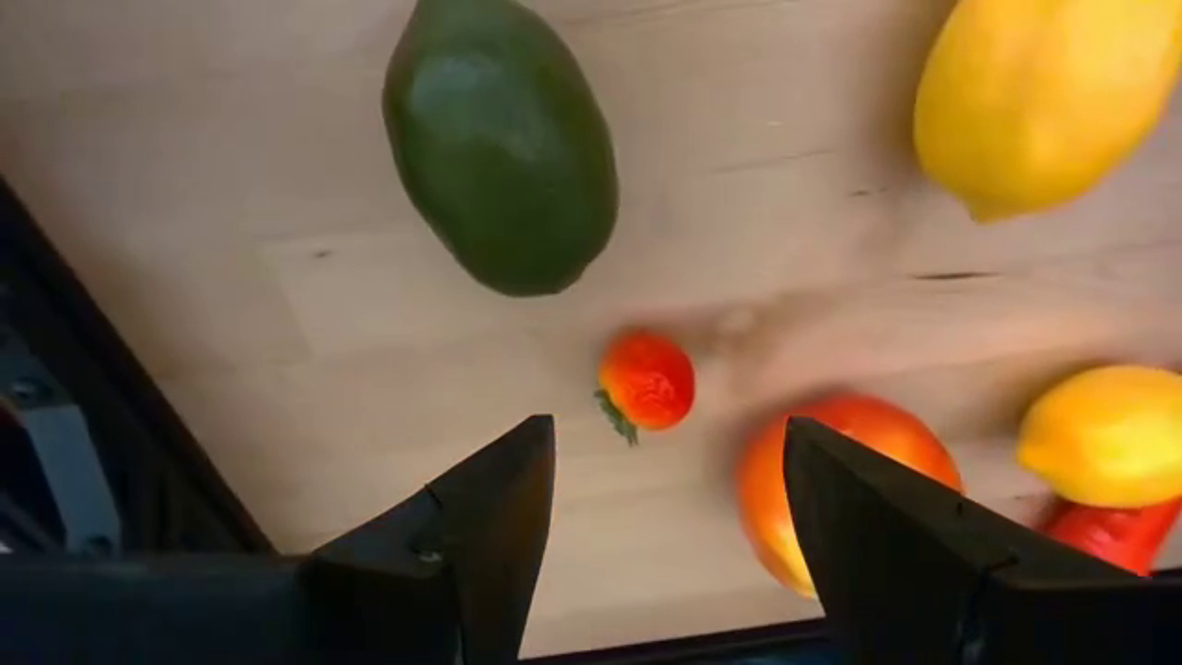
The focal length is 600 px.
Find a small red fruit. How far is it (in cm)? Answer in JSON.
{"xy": [645, 377], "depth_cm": 19.8}
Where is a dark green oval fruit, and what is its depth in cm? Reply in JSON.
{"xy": [499, 143], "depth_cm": 12.6}
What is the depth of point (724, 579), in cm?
32.6
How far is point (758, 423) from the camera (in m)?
0.254
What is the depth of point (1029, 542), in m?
0.062
